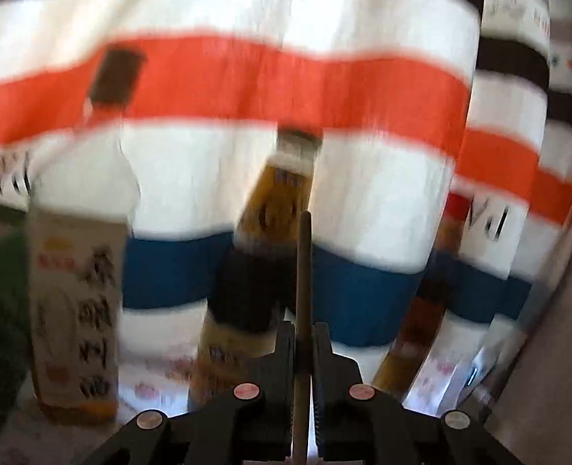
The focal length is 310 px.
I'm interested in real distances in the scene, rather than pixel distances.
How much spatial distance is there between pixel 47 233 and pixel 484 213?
1.169ft

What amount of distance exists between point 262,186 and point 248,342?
0.109 m

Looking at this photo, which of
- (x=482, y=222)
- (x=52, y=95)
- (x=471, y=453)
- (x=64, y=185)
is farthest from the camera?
(x=482, y=222)

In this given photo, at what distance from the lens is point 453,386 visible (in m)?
0.314

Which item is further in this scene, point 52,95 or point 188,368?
point 188,368

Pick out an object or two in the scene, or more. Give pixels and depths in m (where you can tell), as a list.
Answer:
- wooden chopstick (301, 368)
- striped cloth (249, 79): 0.194 m

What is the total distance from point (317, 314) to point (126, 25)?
0.801 feet

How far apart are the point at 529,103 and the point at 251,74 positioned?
0.943 feet

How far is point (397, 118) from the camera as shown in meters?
0.180

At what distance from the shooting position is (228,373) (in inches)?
8.30

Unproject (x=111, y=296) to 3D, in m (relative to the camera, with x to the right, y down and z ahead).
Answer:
(-0.103, 0.036, 0.162)

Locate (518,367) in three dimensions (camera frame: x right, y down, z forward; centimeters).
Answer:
(29.6, 16.8, 28.7)

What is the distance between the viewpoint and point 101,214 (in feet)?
0.479

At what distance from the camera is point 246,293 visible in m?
0.209

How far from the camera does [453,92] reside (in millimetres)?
174

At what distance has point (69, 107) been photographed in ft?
0.553

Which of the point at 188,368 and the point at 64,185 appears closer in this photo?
the point at 64,185

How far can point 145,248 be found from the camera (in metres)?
0.201
